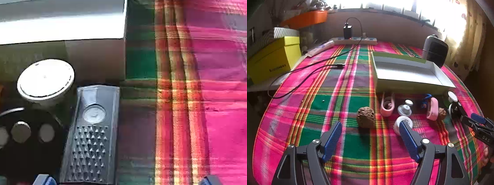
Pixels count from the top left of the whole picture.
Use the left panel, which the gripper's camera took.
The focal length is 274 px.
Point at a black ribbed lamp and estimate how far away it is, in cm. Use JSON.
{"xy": [91, 137], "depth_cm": 13.5}
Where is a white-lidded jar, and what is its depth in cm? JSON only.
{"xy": [45, 86], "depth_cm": 14.7}
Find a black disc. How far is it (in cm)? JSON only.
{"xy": [24, 139], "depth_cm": 13.5}
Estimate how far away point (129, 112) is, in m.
0.173
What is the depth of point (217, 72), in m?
0.195
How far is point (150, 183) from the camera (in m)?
0.140
